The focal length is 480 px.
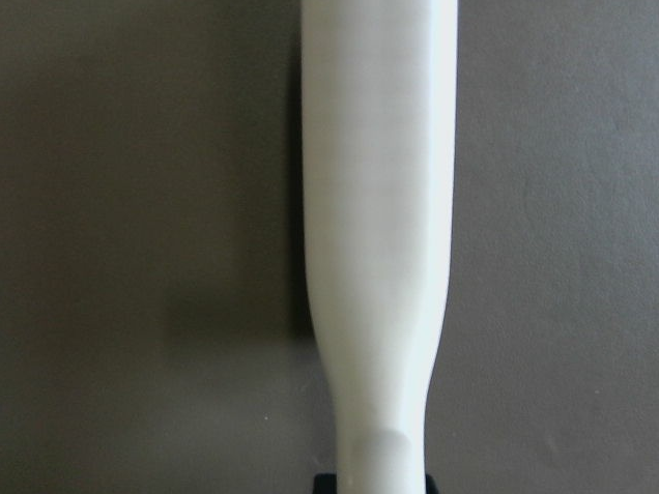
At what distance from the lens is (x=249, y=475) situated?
0.611 feet

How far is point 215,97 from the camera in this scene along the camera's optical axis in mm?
176

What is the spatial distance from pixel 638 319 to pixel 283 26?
17.3 cm

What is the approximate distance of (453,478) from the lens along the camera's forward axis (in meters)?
0.19

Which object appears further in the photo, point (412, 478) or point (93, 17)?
point (93, 17)

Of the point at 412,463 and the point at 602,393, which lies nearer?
the point at 412,463

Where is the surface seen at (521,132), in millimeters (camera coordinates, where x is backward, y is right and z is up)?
(-176, 71, 42)

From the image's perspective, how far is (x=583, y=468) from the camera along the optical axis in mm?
186

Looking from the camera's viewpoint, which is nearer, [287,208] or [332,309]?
[332,309]

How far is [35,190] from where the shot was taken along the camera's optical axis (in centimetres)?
17.9

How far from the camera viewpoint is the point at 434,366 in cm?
18.3

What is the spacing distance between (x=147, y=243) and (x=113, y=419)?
0.229 feet

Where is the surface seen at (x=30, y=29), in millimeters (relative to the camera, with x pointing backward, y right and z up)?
(-175, -110, 80)

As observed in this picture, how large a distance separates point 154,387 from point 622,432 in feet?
0.59

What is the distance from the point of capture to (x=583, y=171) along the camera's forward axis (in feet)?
0.58

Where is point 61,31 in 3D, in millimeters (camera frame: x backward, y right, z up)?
(-175, -98, 79)

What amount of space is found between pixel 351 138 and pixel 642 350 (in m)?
0.14

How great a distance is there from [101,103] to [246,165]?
0.190 feet

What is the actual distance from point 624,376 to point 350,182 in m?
0.14

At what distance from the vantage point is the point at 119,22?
0.572 ft

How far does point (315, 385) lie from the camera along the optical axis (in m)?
0.18
